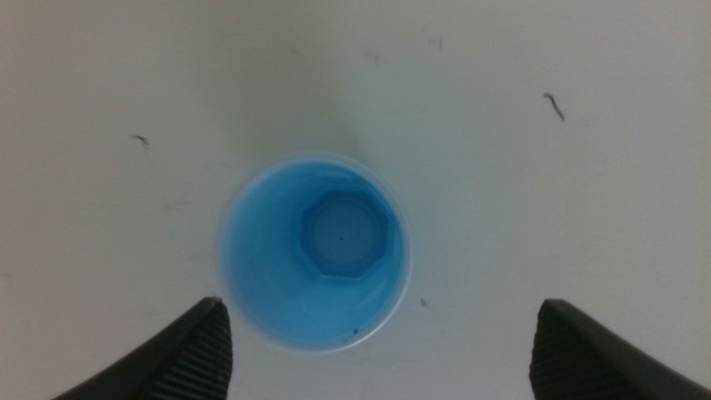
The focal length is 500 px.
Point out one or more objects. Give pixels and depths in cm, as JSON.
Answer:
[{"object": "cup", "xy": [314, 251], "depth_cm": 26.3}]

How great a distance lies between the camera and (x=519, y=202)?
0.836ft

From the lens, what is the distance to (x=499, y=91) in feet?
0.839

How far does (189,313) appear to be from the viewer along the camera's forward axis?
0.105 metres

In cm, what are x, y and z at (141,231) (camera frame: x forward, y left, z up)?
(28.1, 11.9, -1.8)

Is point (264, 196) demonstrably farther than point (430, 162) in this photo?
No

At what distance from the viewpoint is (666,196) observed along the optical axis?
0.245 meters

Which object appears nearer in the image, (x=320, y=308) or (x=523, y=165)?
(x=320, y=308)

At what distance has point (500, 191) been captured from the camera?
256 millimetres

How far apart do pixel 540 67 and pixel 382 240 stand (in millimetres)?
118

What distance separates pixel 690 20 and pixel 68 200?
0.339 metres

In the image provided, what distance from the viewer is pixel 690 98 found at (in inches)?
9.59

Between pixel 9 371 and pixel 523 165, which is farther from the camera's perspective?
pixel 9 371

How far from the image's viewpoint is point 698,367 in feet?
0.796

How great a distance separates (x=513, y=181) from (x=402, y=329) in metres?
0.095

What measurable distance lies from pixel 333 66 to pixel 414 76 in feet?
0.141

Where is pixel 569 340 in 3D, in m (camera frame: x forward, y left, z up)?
(0.100, -0.042, -0.028)

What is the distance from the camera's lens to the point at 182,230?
0.912 feet
